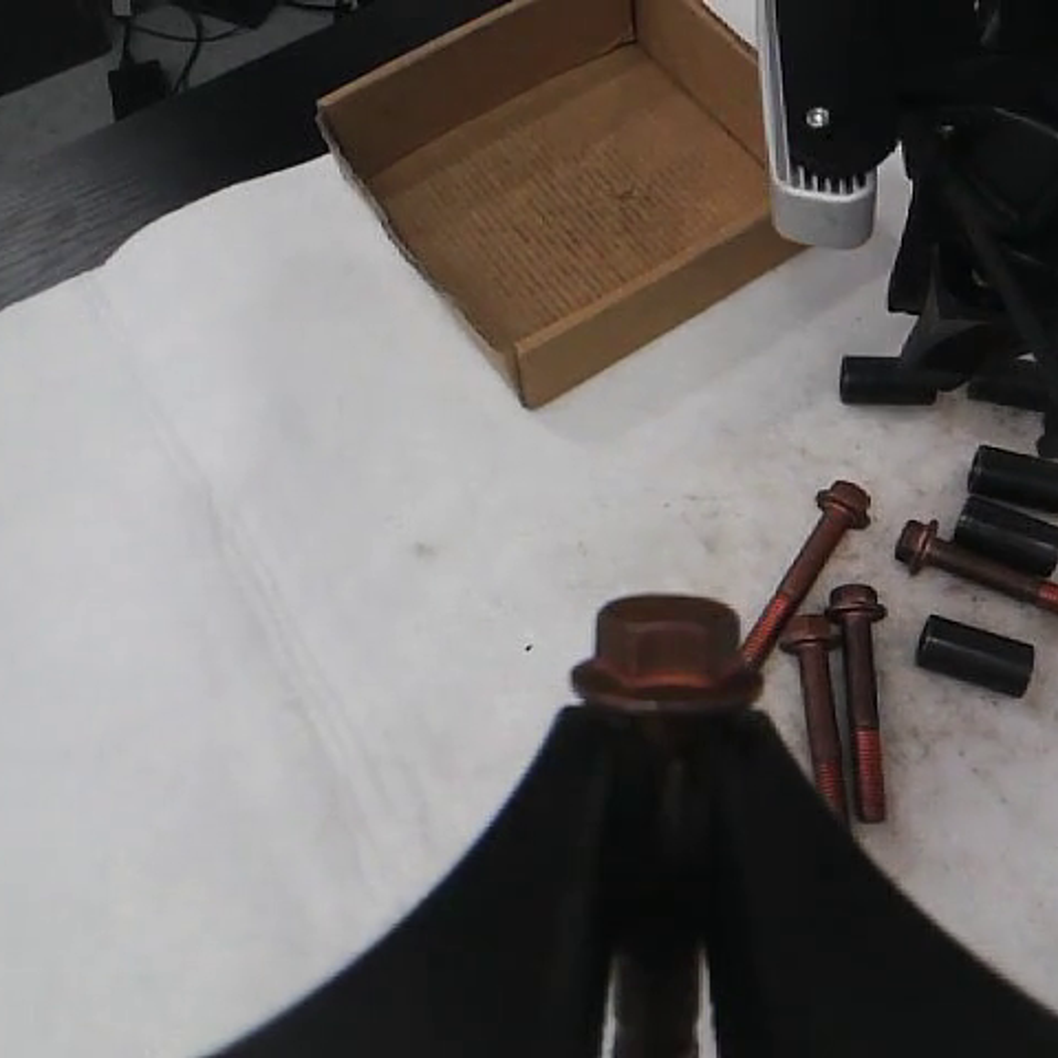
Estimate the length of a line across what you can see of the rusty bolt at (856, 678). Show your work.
Physical span ≈ 7.2 cm
Endpoints: (856, 585), (856, 814)
Span in the image = 814 - 585 = 229 px
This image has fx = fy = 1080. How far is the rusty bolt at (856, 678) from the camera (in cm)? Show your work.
Depth = focal length · physical span / span in the image = 1080 · 7.2 / 229 = 34.0 cm
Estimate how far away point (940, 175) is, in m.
0.284
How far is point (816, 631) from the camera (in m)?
0.351
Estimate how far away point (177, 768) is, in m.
0.351
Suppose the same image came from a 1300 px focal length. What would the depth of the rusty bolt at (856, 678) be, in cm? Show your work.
Depth = focal length · physical span / span in the image = 1300 · 7.2 / 229 = 40.9 cm
